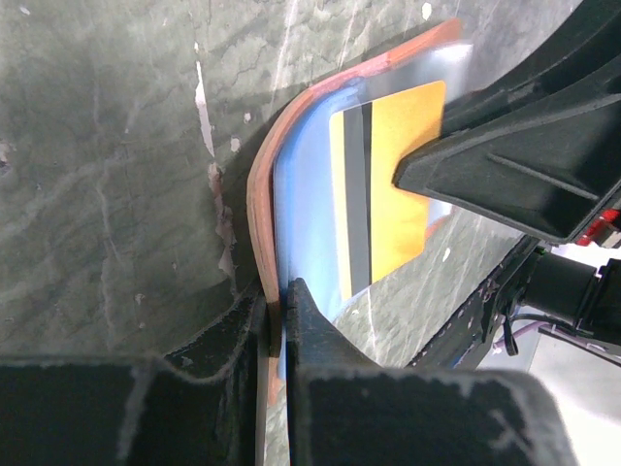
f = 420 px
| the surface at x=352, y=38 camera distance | 15 cm |
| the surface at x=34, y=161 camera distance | 9 cm |
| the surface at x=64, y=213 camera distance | 9 cm |
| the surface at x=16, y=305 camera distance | 9 cm |
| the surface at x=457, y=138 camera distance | 16 cm |
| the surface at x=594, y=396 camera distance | 91 cm |
